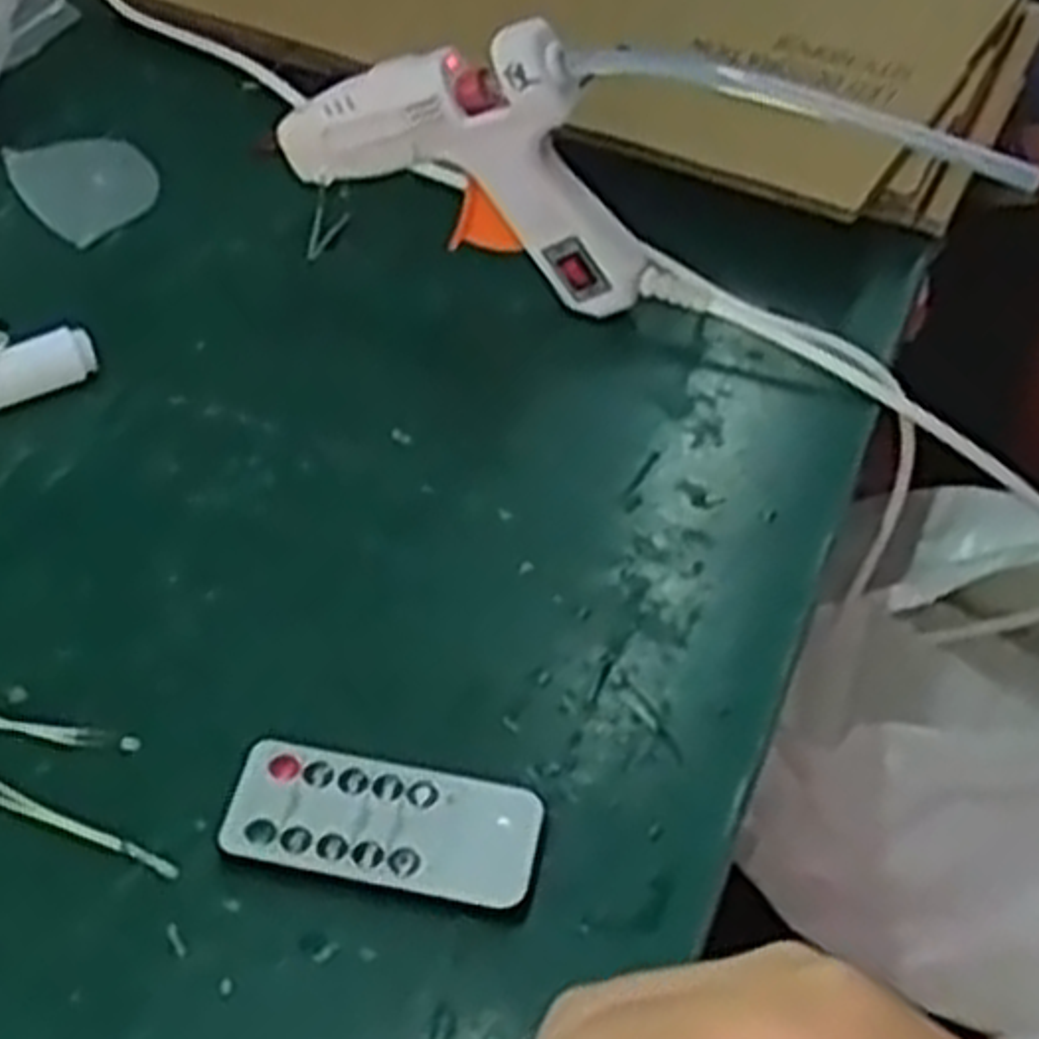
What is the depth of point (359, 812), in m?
0.42
